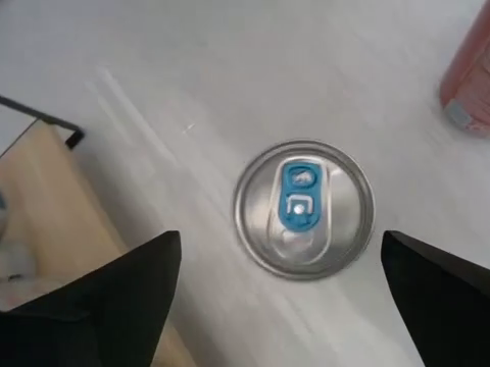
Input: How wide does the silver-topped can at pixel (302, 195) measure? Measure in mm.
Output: 107 millimeters
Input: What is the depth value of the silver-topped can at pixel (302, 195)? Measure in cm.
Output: 25.3 centimeters
